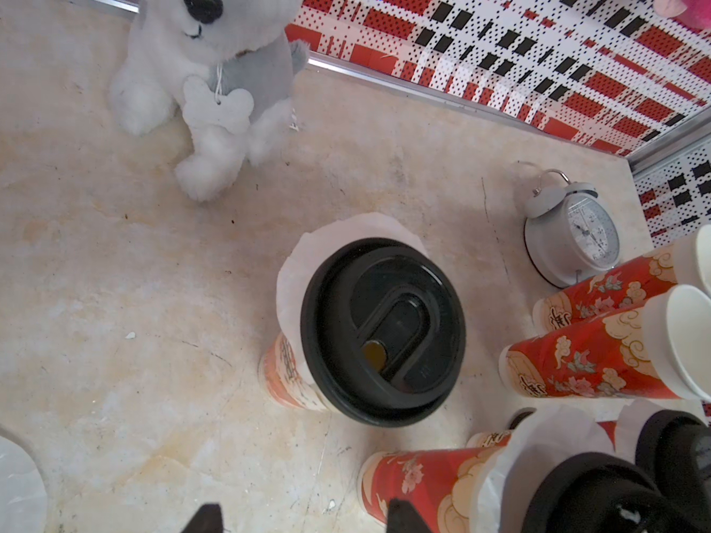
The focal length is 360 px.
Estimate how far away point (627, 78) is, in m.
0.54
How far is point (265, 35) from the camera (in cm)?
24.4
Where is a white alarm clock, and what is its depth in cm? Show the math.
Position in the image: (570, 225)
Endpoints: (525, 242), (606, 207)
Size in the image = sqrt((606 - 525)**2 + (242 - 207)**2) = 88 px
Physical size ~ 11.6 cm
Depth = focal length * physical size / size in the image = 360 * 11.6 / 88 = 47.5 cm
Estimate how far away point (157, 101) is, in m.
0.33
